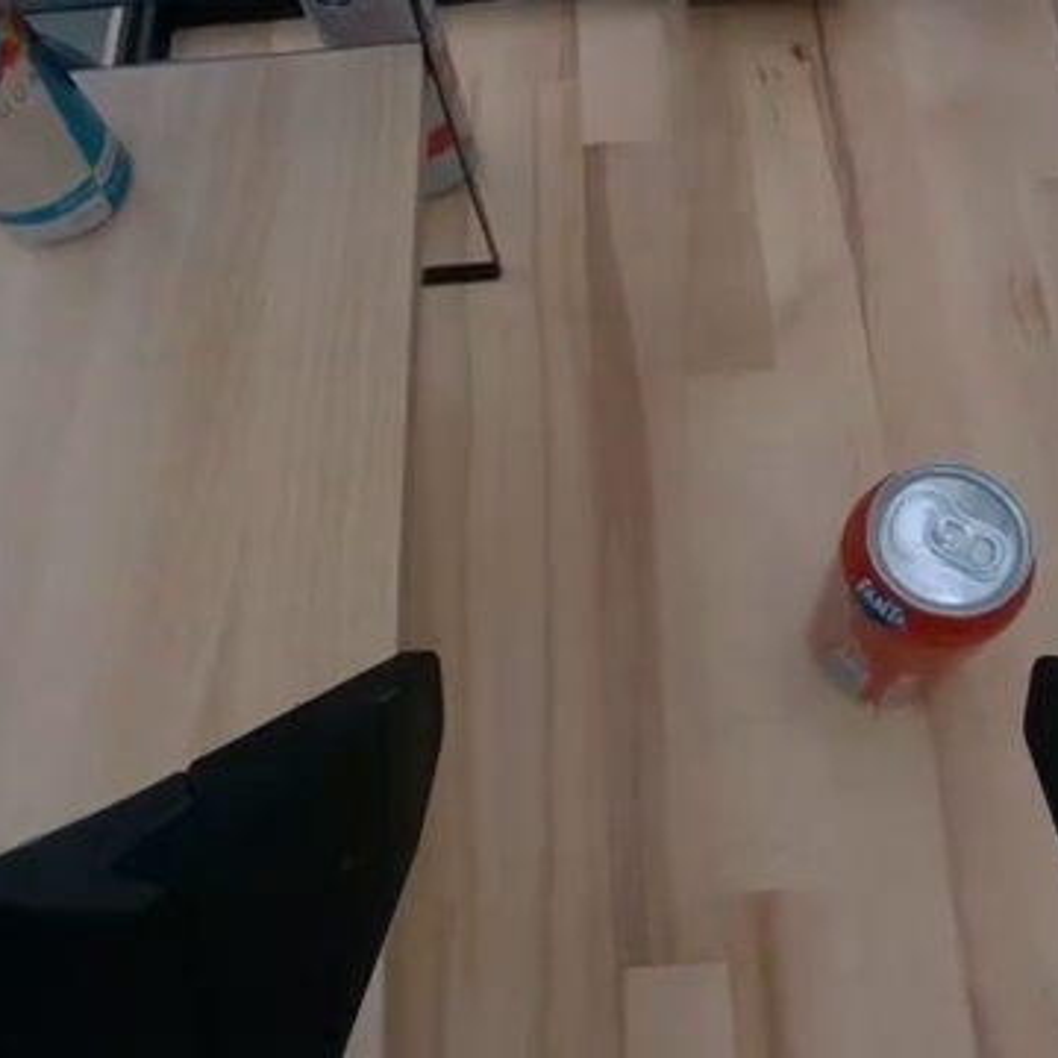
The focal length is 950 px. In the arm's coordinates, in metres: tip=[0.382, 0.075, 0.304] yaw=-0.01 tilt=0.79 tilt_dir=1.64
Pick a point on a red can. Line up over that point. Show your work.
Red can: pixel (930, 583)
Going straight down, the gripper lands at: (743, 904)
Error right in the picture ~ 0.063 m
Error up in the picture ~ 0.089 m
Picture right, in the arm's axes = (cos(yaw), sin(yaw)) = (cos(-0.01), sin(-0.01)) = (1.000, -0.010)
Picture up, in the arm's axes = (-sin(yaw), cos(yaw)) = (0.010, 1.000)
Move = error right * picture right + error up * picture up = 0.063 * (1.000, -0.010) + 0.089 * (0.010, 1.000) = (0.064, 0.088) m
Goal = tip + move = (0.382, 0.075) + (0.064, 0.088) = (0.446, 0.163) m
Distance to move = sqrt(0.064**2 + 0.088**2) = 0.109 m
Lined up already (within 0.02 m)? 0.109 >= 0.02, so no
